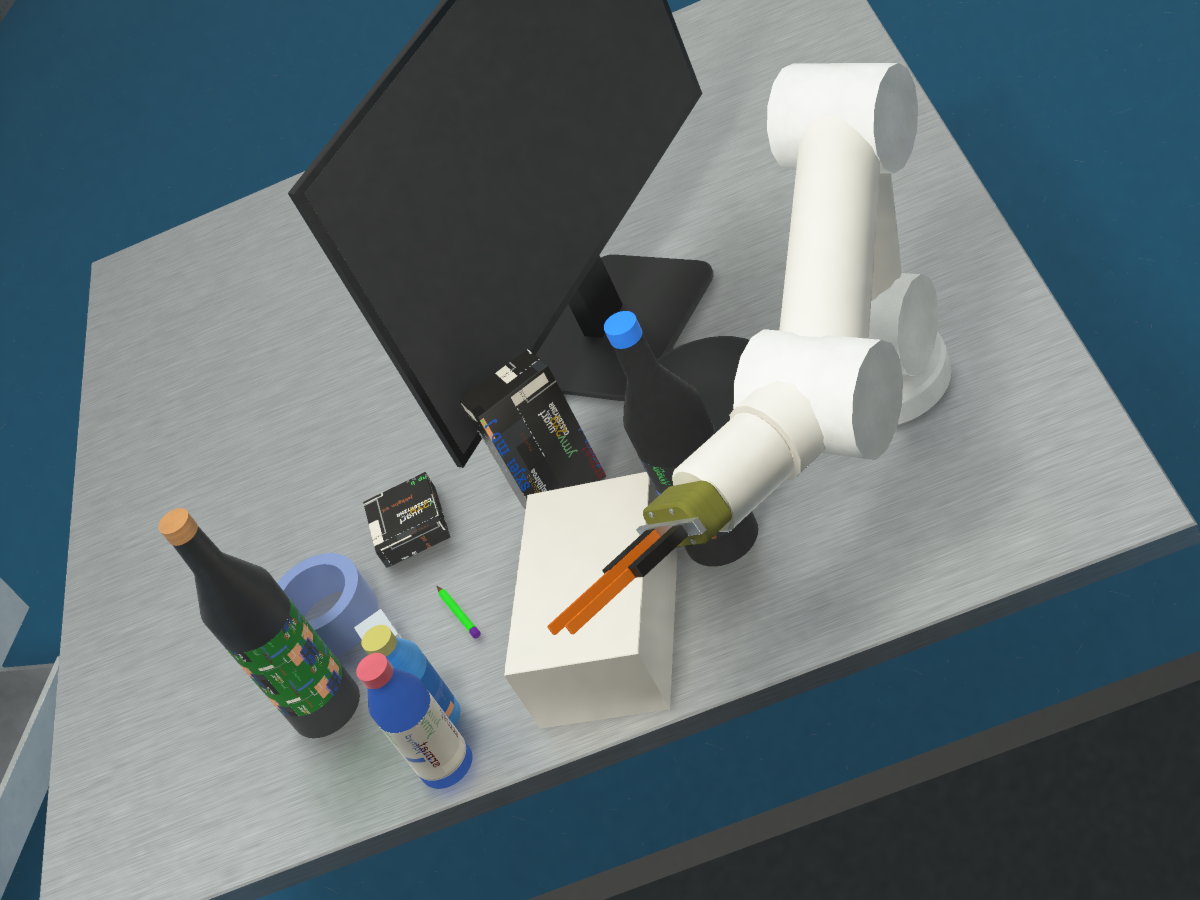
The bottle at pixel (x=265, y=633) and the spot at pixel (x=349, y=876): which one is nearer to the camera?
bottle at pixel (x=265, y=633)

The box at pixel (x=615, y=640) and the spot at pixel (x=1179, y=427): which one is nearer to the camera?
box at pixel (x=615, y=640)

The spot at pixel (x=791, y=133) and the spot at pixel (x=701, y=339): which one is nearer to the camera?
spot at pixel (x=791, y=133)

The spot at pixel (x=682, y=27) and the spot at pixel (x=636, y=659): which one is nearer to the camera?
spot at pixel (x=636, y=659)

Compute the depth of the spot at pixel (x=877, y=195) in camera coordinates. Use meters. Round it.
1.5

